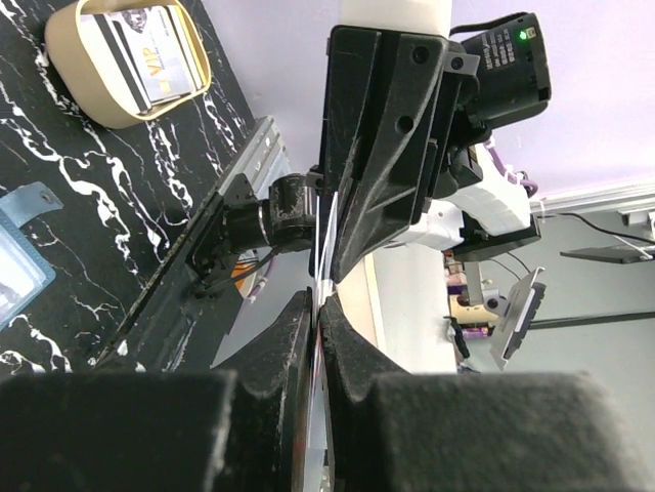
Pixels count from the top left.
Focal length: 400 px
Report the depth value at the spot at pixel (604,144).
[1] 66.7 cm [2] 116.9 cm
[1] 66.7 cm

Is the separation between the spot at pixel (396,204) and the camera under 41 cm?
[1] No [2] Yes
[2] Yes

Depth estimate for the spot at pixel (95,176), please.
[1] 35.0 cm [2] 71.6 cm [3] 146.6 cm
[1] 35.0 cm

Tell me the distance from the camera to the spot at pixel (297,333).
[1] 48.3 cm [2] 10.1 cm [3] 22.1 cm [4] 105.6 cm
[2] 10.1 cm

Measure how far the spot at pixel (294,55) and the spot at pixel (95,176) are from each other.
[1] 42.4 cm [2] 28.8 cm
[1] 42.4 cm

